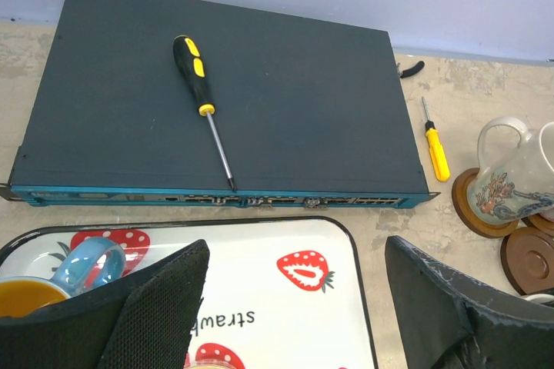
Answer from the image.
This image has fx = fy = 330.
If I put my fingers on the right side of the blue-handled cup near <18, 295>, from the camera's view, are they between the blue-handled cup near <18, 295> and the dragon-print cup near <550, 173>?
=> yes
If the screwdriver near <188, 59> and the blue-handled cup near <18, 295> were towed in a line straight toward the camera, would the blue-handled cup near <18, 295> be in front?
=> yes
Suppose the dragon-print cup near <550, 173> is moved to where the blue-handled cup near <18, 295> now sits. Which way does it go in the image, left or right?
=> left
